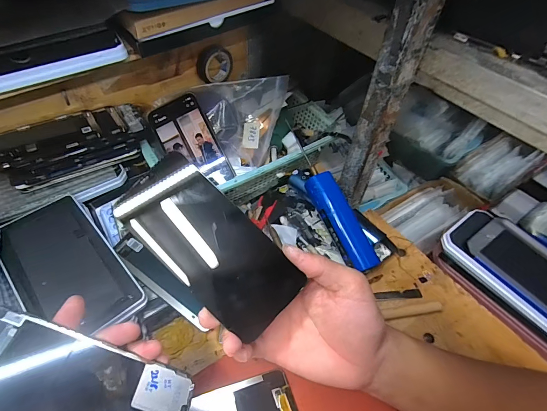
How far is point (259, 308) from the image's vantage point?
24.8cm

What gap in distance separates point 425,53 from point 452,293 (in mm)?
276

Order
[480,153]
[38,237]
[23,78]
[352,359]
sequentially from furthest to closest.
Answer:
[480,153], [38,237], [23,78], [352,359]

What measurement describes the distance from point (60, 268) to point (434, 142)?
2.398ft

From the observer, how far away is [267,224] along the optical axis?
432mm

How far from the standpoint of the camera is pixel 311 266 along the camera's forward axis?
253 mm

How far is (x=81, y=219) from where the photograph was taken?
0.361 metres

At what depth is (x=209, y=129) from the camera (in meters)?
0.436

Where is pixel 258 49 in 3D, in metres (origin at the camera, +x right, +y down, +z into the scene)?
(-0.026, -0.252, 0.520)

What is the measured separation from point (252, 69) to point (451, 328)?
0.462 m

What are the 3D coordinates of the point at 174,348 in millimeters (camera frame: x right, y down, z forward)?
(-112, 159, 347)

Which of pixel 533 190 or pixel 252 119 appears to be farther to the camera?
pixel 533 190

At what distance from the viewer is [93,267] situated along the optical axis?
0.334m

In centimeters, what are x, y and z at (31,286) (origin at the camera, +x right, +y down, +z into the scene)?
(-25.1, 8.4, 30.6)

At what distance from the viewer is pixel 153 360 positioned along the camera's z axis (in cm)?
24.0

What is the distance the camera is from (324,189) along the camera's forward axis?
42.4 cm

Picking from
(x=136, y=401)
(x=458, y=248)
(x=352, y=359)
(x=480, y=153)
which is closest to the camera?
(x=136, y=401)

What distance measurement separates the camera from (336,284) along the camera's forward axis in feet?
0.857

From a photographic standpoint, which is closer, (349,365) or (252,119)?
(349,365)

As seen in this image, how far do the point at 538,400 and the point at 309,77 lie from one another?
2.333ft

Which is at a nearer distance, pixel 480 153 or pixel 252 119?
pixel 252 119

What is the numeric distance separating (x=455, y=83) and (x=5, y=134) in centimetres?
51.2

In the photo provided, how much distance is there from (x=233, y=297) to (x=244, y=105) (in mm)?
345
